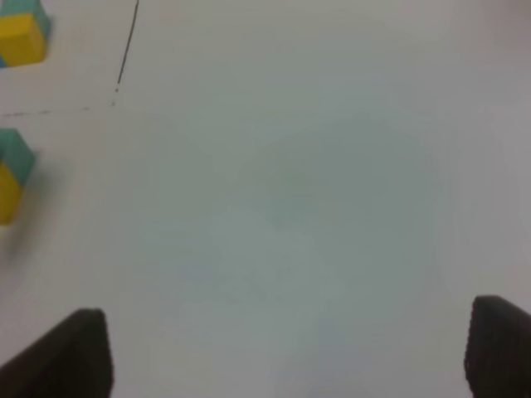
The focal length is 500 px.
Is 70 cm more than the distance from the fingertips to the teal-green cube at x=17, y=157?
yes

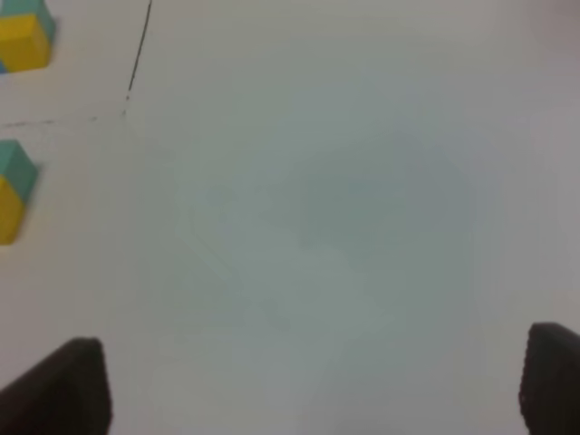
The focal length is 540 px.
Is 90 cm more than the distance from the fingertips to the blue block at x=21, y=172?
yes

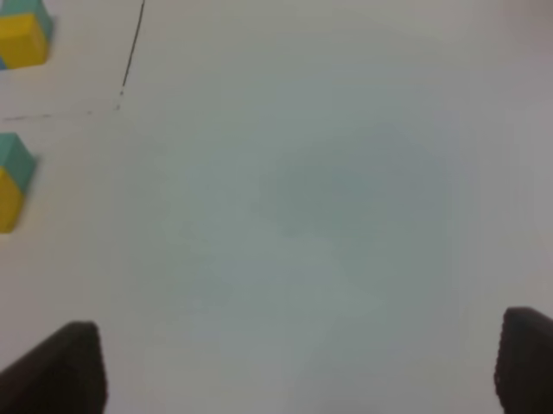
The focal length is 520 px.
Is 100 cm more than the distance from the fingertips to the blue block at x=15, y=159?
yes

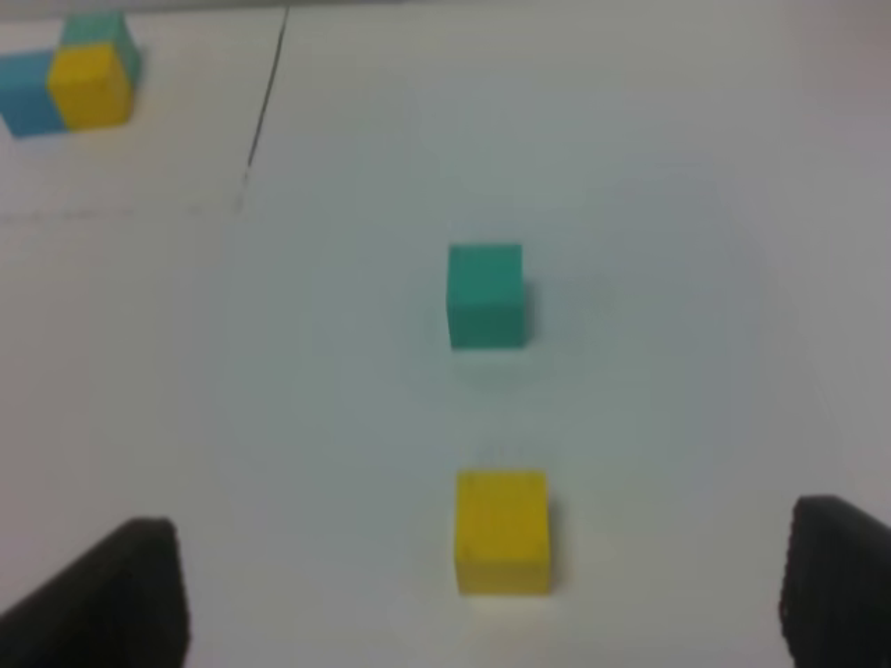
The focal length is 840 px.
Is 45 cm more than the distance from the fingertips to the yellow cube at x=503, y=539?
yes

